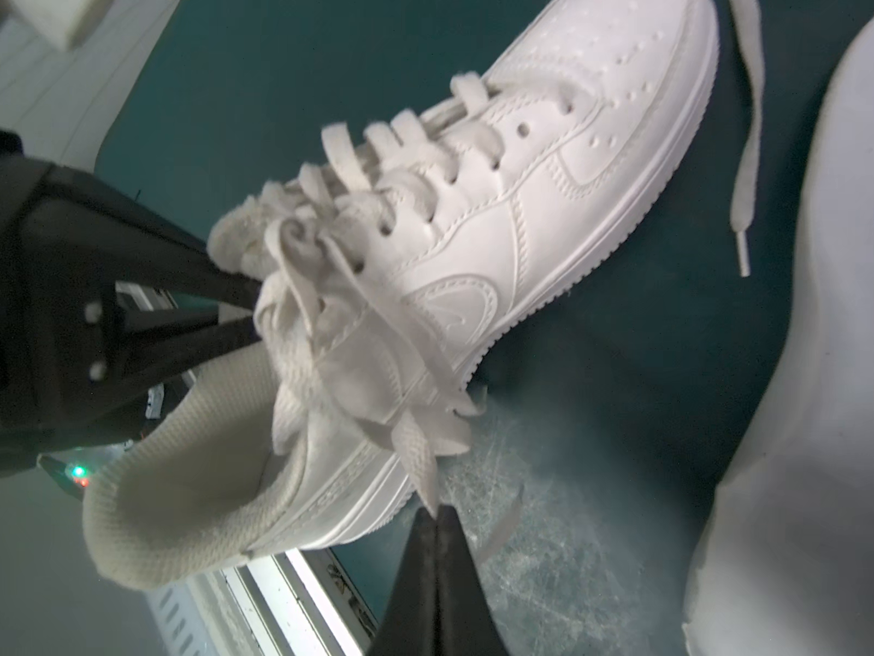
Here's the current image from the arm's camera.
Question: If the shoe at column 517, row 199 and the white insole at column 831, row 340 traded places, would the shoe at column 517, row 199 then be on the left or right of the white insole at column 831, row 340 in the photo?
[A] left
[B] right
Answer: B

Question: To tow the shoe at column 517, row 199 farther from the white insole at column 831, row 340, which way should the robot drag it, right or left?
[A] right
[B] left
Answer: B

